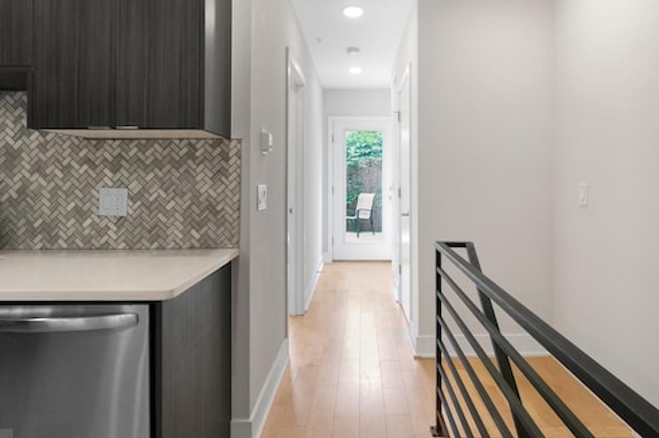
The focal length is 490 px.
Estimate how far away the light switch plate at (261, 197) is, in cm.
240.8
